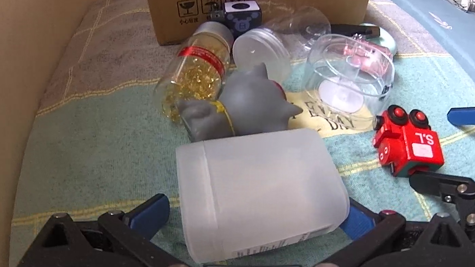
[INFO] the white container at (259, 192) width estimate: 8.7cm
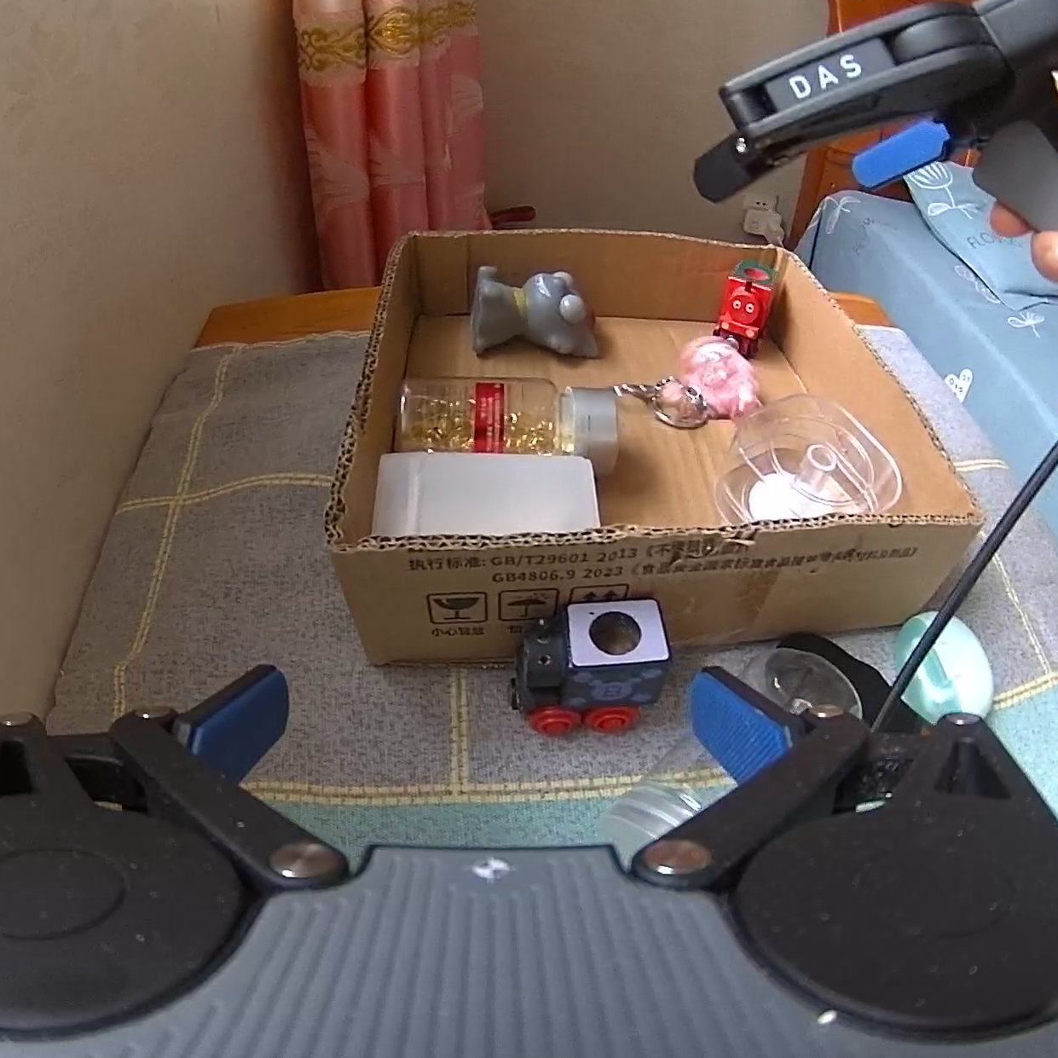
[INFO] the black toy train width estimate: 5.2cm
